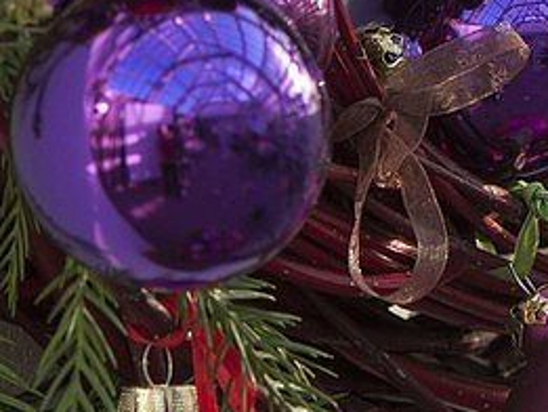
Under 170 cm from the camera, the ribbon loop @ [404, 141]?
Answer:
Yep
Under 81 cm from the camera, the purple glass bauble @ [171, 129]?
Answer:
Yep
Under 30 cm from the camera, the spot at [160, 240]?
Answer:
Nope
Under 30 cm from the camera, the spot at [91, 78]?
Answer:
Nope
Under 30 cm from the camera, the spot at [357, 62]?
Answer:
Nope
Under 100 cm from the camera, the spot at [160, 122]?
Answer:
Yep
